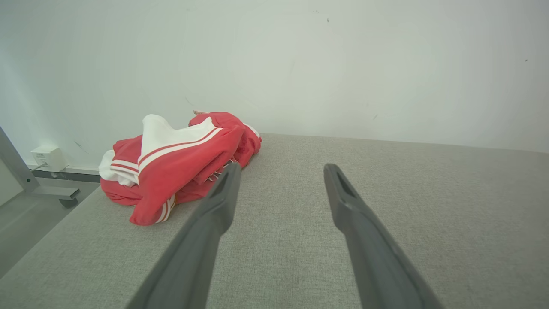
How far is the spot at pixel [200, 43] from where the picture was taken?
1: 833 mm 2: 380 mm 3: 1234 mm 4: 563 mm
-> 4
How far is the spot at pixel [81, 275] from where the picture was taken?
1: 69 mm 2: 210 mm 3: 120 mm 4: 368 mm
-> 2
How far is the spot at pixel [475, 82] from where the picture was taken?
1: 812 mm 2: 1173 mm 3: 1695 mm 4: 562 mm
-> 4
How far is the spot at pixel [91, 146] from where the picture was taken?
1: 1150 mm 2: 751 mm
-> 2
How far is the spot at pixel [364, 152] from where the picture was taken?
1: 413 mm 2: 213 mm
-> 1
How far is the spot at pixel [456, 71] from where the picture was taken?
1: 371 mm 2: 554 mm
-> 2
